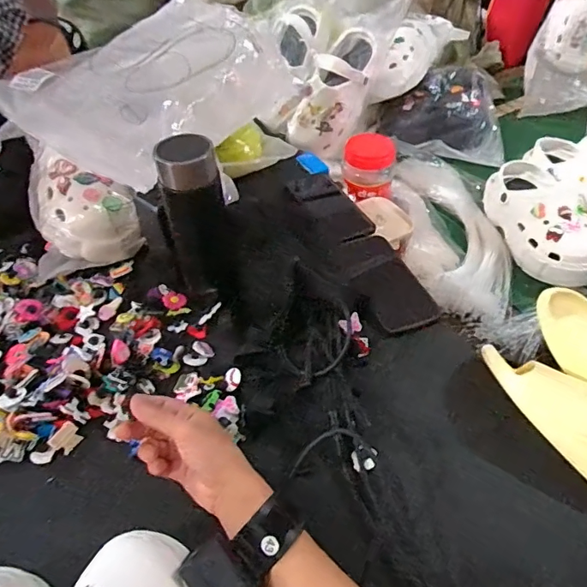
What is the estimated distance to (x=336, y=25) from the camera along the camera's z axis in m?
1.000

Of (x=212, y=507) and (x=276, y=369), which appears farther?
(x=276, y=369)

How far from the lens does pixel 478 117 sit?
1.004 m

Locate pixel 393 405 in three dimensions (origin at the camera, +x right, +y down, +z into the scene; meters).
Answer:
(0.105, 0.118, 0.502)

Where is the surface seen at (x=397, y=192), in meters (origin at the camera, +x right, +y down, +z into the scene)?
(0.193, -0.188, 0.890)

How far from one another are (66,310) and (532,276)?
68.2 centimetres

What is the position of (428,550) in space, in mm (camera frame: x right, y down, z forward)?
(113, 216, 401)

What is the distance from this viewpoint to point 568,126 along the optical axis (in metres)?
1.086

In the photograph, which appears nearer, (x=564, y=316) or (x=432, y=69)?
(x=564, y=316)

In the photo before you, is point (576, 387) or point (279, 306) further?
point (279, 306)

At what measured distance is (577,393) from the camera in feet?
1.453

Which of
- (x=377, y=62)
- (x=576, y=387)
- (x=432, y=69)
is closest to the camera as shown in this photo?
(x=576, y=387)

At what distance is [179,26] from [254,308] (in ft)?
1.533

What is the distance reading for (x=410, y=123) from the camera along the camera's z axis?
1010 millimetres

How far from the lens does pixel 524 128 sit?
1.116 meters

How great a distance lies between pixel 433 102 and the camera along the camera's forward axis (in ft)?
3.297

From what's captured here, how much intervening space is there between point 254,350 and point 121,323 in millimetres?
179

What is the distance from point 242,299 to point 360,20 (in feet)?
2.103

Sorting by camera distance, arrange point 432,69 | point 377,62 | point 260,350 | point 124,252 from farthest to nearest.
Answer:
point 432,69 → point 377,62 → point 124,252 → point 260,350

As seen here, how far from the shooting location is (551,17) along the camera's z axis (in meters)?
1.048

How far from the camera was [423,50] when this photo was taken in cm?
100.0

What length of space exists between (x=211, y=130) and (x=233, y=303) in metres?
0.256

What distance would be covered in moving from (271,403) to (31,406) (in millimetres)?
245
